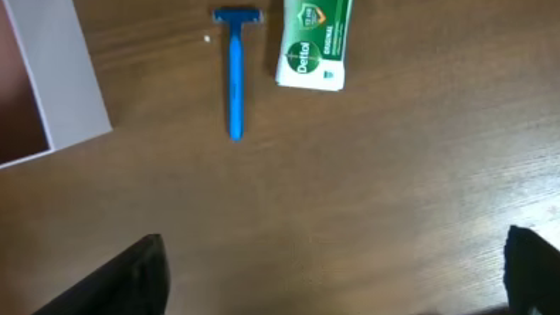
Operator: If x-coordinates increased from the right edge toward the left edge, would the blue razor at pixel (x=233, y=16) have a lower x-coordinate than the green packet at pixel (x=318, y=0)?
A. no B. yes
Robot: A. no
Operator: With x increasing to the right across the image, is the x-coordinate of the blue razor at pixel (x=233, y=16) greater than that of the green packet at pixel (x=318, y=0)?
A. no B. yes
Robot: A. no
